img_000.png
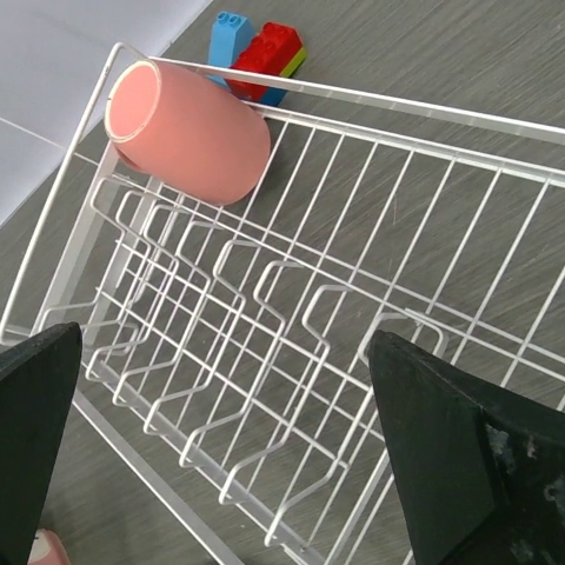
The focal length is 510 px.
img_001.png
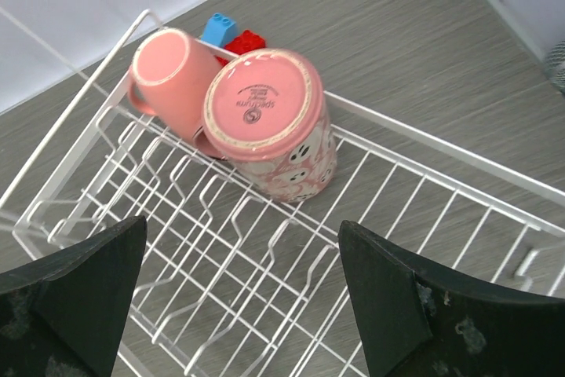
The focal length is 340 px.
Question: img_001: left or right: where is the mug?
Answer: left

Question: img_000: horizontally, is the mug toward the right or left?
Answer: left

